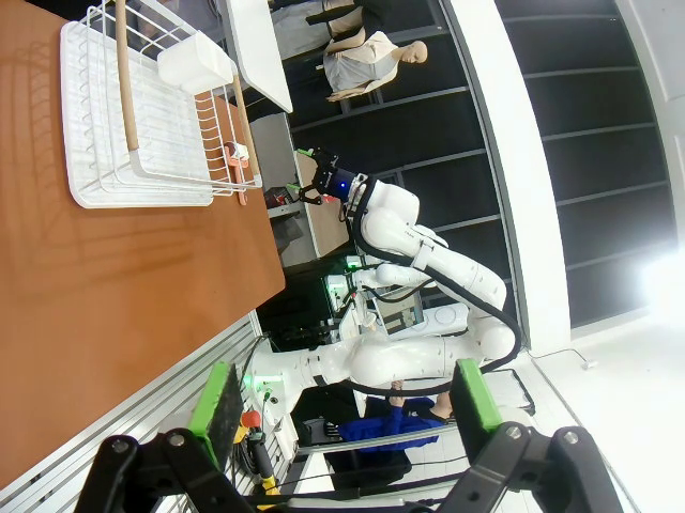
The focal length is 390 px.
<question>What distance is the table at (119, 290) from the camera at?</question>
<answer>Approximately 19.5 inches</answer>
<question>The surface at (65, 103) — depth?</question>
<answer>Approximately 16.3 inches</answer>
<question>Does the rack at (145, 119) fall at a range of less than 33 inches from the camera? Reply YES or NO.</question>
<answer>YES</answer>
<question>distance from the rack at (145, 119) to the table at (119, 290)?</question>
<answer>Approximately 13.2 inches</answer>
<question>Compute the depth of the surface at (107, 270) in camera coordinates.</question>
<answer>Approximately 18.8 inches</answer>
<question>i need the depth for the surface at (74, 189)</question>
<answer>Approximately 16.6 inches</answer>
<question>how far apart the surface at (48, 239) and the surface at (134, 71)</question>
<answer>Approximately 15.7 inches</answer>
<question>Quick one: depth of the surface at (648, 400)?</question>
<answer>Approximately 91.7 inches</answer>
